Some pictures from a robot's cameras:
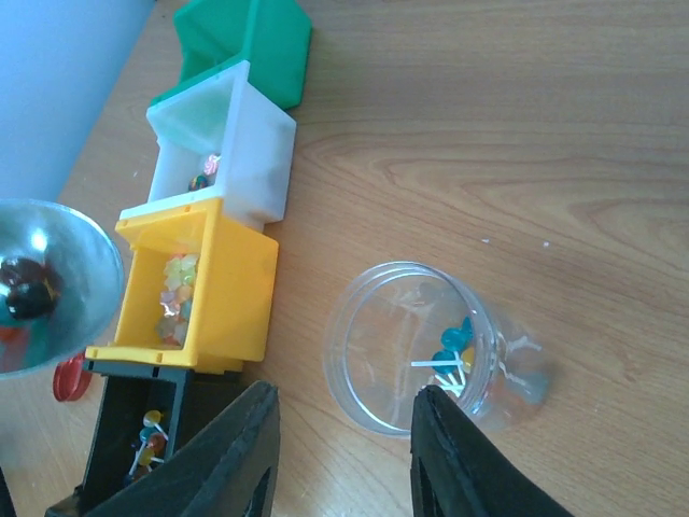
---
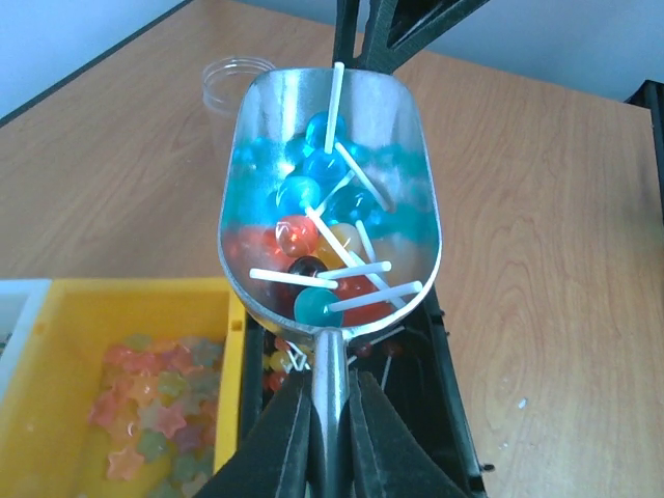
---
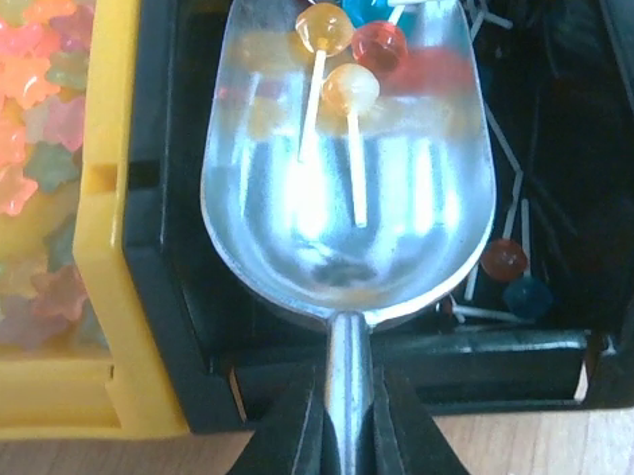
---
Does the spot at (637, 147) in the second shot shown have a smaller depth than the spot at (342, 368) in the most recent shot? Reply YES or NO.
NO
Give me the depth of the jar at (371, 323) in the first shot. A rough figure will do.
29 cm
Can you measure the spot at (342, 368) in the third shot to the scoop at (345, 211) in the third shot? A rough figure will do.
4 cm
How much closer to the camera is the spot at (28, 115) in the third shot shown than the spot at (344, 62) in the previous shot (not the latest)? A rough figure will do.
3 cm
